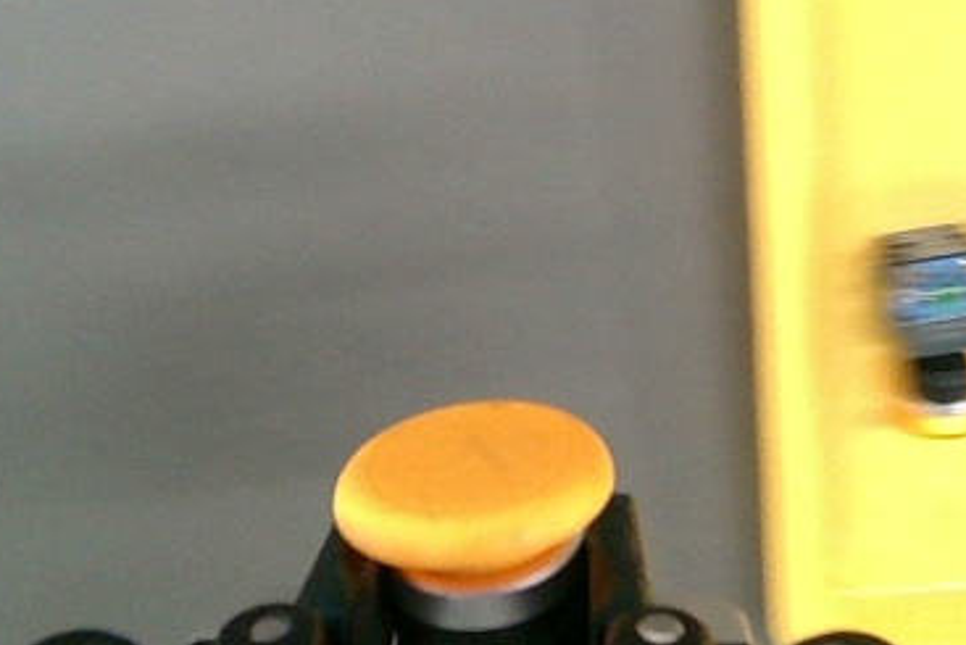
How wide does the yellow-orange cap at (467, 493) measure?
approx. 0.038 meters
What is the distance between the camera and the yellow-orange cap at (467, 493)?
approx. 0.138 meters
